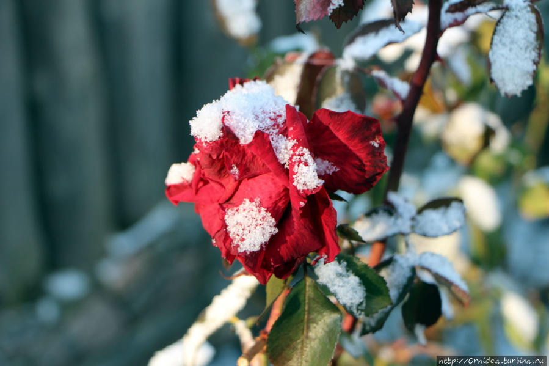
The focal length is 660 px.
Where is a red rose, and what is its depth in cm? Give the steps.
Location: (274, 175)
Edges: (168, 197), (382, 153)
Size in the image = sqrt((382 - 168)^2 + (197 - 153)^2) = 218 px
True size: about 6.5 cm
Distance from the camera = focal length * true size / size in the image = 660 * 6.5 / 218 = 19.7 cm
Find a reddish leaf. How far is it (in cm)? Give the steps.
Location: (312, 80)
Edges: (301, 112), (322, 51)
Size in the image = sqrt((322 - 301)^2 + (112 - 51)^2) = 65 px
True size: about 2.6 cm
Distance from the camera = focal length * true size / size in the image = 660 * 2.6 / 65 = 26.4 cm
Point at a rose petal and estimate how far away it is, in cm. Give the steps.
Location: (300, 159)
Edges: (293, 107), (304, 203)
Size in the image = sqrt((304 - 293)^2 + (203 - 107)^2) = 97 px
True size: about 2.8 cm
Distance from the camera = focal length * true size / size in the image = 660 * 2.8 / 97 = 19.1 cm
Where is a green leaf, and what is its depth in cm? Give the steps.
Location: (396, 284)
Edges: (371, 332), (405, 258)
Size in the image = sqrt((405 - 371)^2 + (332 - 258)^2) = 81 px
True size: about 3.0 cm
Distance from the camera = focal length * true size / size in the image = 660 * 3.0 / 81 = 24.4 cm
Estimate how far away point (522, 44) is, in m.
0.217
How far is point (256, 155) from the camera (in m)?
0.191
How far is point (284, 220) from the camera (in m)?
0.196
